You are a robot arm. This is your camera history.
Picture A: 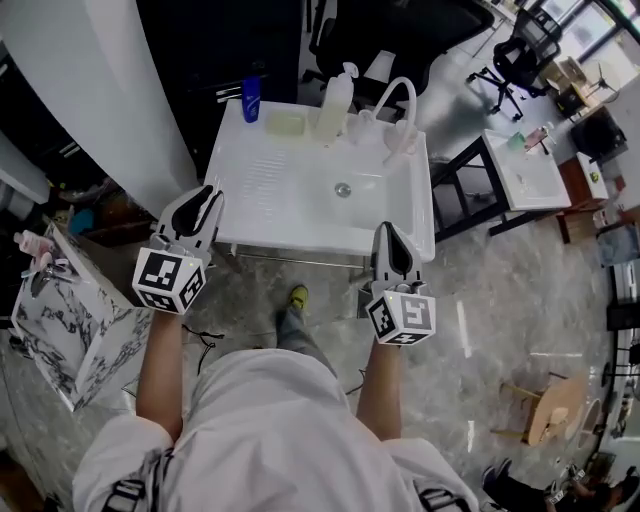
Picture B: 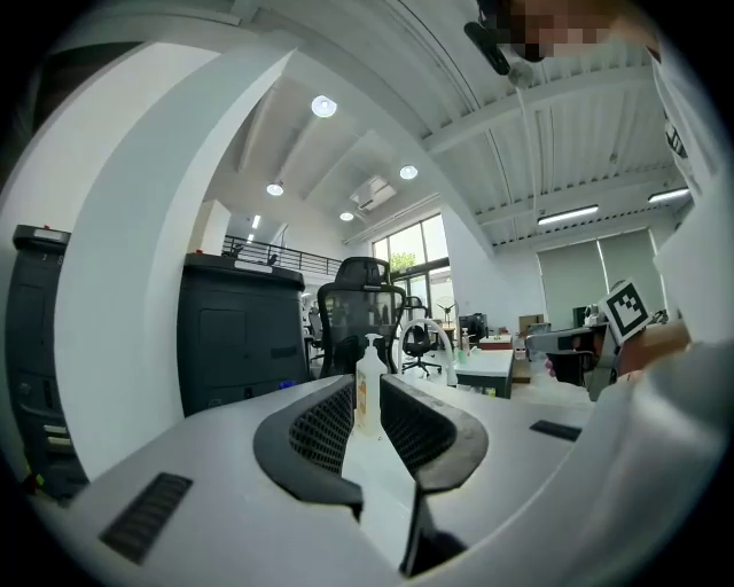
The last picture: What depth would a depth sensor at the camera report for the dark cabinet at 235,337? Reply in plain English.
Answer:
Somewhere near 0.50 m.
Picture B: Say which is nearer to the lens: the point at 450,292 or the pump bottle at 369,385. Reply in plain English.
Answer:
Closer: the pump bottle at 369,385
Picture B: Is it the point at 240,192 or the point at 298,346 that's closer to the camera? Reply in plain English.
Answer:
I'd say the point at 298,346.
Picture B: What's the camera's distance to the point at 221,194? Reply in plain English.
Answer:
The point at 221,194 sits about 4.12 m away.
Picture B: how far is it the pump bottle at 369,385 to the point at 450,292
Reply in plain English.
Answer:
Just about 5.40 m.
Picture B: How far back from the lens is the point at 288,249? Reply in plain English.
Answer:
It's roughly 5.92 m from the lens.
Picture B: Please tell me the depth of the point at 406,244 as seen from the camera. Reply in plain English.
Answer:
Around 6.45 m.
